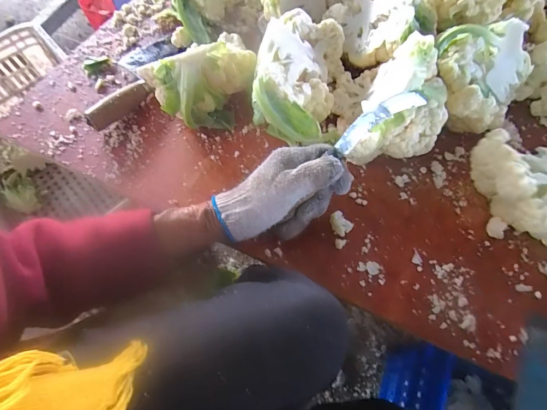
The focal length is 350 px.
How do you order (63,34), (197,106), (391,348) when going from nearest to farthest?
(197,106) < (391,348) < (63,34)

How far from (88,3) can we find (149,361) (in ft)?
2.308

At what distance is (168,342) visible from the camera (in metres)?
0.252

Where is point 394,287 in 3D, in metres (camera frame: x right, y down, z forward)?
(0.124, 0.084, 0.354)

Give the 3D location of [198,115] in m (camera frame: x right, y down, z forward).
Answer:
(-0.093, -0.111, 0.430)

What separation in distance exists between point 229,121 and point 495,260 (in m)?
0.352

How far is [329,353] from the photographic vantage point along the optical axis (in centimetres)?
25.7

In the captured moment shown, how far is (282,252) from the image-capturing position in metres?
0.375

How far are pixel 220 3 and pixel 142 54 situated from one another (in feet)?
0.479

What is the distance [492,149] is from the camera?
1.198 feet

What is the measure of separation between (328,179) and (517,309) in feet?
0.759

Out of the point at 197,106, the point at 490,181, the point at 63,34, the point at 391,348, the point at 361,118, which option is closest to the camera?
the point at 361,118

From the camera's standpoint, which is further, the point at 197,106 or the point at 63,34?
the point at 63,34

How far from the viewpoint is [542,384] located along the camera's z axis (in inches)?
10.57

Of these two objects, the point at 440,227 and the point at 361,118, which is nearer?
the point at 361,118

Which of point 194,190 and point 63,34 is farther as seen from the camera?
point 63,34

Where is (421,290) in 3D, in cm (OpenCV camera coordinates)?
(15.1, 8.7, 35.3)

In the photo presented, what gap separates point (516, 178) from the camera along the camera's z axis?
34.0 cm

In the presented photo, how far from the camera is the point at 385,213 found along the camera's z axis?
0.394m

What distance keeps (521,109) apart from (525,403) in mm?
360

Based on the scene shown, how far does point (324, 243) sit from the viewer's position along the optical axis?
0.380 m

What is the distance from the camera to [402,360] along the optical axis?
570mm

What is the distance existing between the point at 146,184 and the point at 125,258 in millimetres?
116
